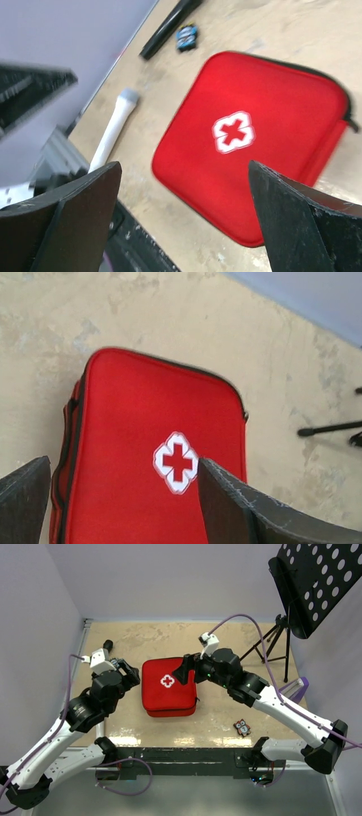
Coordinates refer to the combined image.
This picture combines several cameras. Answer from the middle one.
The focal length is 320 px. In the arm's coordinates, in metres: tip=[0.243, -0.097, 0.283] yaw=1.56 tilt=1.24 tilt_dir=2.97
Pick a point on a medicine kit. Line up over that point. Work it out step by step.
Medicine kit: at (152, 484)
Going straight down, the gripper lands at: (32, 507)
Offset right in the picture ≈ 0.101 m
Offset up in the picture ≈ 0.019 m
Picture right, in the arm's axes = (cos(yaw), sin(yaw)) = (cos(1.56), sin(1.56)) = (0.011, 1.000)
Picture up, in the arm's axes = (-sin(yaw), cos(yaw)) = (-1.000, 0.011)
Move = offset right × picture right + offset up × picture up = 0.101 × (0.011, 1.000) + 0.019 × (-1.000, 0.011) = (-0.018, 0.101) m
New position = tip + move = (0.243, -0.097) + (-0.018, 0.101) = (0.225, 0.004) m
Length of the move = √((-0.018)² + 0.101²) = 0.103 m
Lined up to begin with (within 0.02 m)? 0.103 ≥ 0.02, so no
